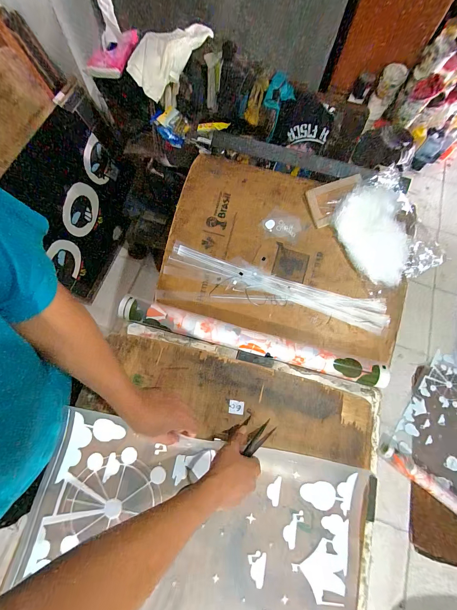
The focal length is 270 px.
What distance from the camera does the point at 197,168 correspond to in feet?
2.16

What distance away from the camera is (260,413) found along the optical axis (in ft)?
1.79

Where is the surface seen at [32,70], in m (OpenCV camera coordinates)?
(-0.689, -0.822, 0.933)

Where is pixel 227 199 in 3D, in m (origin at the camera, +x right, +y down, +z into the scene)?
(-0.001, -0.258, 0.653)

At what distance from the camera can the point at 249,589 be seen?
1.524 feet

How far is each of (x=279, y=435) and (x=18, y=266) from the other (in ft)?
1.70

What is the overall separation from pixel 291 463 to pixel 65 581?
0.38 metres

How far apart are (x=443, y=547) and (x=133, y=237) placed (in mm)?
2011

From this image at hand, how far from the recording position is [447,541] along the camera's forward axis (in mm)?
1151

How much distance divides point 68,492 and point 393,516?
4.417 ft

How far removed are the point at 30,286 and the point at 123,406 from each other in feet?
0.74

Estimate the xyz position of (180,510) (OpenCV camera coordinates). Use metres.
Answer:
(-0.059, 0.255, 0.331)

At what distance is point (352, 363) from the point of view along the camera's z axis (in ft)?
1.89

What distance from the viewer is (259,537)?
0.49 m

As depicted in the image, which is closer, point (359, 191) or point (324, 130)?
point (359, 191)

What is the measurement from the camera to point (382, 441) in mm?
1245

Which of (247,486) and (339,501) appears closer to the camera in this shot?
(247,486)

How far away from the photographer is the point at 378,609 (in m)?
1.09

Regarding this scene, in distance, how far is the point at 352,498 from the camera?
52.5cm

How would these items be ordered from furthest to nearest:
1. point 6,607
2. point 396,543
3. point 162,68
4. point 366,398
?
point 396,543, point 162,68, point 366,398, point 6,607

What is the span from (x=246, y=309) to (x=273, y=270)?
0.12 meters

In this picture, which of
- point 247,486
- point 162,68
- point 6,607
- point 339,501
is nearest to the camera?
point 6,607

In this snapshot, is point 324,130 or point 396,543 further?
point 396,543
